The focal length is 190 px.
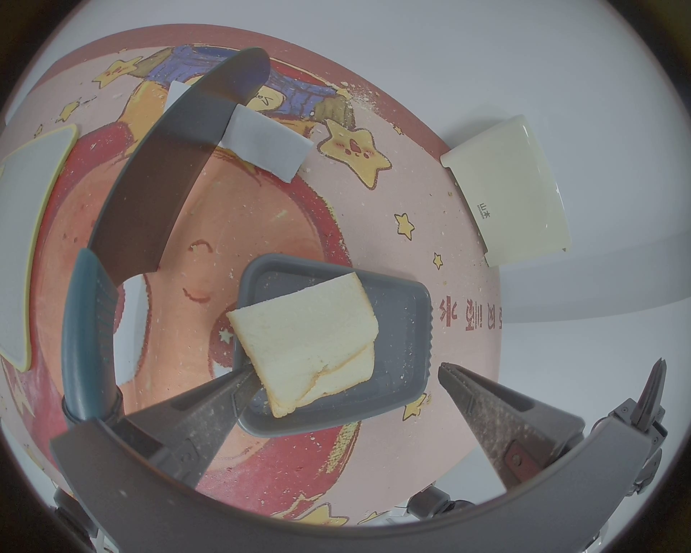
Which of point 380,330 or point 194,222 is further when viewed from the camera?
point 380,330

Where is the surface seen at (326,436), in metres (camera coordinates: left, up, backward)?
(0.013, -0.119, -0.112)

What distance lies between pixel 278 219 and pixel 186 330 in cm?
8.7

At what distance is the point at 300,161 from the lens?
0.370ft

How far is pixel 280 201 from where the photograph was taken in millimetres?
120

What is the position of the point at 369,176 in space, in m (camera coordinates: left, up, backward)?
(-0.024, 0.096, -0.169)

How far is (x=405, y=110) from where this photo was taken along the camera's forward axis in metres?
0.243

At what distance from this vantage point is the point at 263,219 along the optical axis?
113 mm

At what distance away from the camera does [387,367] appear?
0.468 ft

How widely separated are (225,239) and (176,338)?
2.49 inches

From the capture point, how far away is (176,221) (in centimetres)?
8.5

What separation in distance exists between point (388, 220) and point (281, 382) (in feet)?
0.510

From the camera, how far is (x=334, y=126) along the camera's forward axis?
0.157 metres

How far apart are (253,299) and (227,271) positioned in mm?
22

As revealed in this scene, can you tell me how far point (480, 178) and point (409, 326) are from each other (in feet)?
0.852

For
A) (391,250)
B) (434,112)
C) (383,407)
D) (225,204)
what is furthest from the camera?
(434,112)

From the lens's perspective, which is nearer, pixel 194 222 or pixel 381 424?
pixel 194 222

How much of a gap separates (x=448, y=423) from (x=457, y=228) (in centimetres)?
27.6

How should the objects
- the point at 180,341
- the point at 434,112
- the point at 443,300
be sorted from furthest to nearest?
the point at 434,112 > the point at 443,300 > the point at 180,341

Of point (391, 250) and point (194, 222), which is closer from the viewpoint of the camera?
point (194, 222)

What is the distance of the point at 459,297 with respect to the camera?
8.76 inches

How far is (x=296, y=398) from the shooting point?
0.080 m

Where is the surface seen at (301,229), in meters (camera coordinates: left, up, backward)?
(0.029, 0.031, -0.126)
